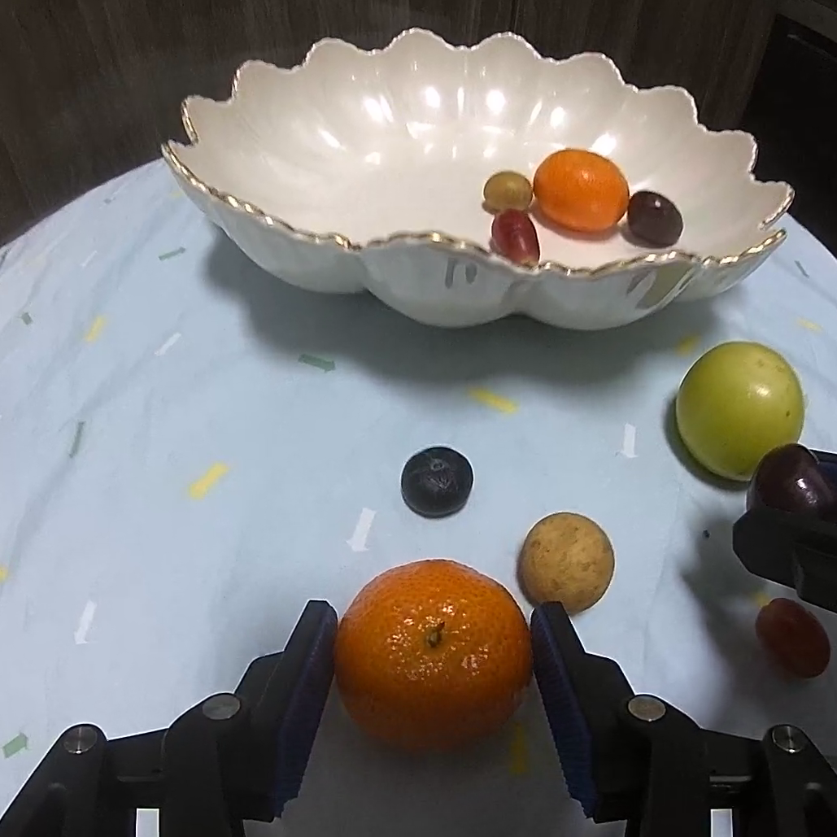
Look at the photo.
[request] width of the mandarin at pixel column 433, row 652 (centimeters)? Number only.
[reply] 4.4
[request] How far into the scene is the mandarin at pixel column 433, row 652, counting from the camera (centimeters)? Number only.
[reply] 9.8
